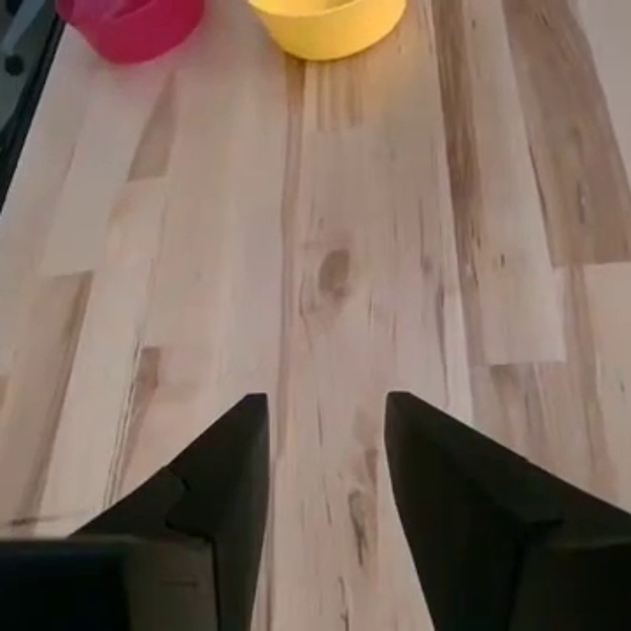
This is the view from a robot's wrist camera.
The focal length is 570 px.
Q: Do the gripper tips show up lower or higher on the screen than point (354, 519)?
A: In the image, the gripper tips appear higher than point (354, 519).
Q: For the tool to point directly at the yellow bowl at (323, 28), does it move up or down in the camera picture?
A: Go up to aim at the yellow bowl at (323, 28).
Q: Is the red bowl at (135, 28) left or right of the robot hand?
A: From what I can see, left.
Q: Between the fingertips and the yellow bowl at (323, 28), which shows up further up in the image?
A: In the image, the yellow bowl at (323, 28) appears further up.
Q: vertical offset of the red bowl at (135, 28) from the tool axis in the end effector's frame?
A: Shift 11.2 cm up to line up.
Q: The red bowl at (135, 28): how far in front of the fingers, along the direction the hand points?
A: Looks like 38.6 cm.
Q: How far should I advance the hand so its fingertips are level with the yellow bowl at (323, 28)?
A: Around 31.0 cm to go.
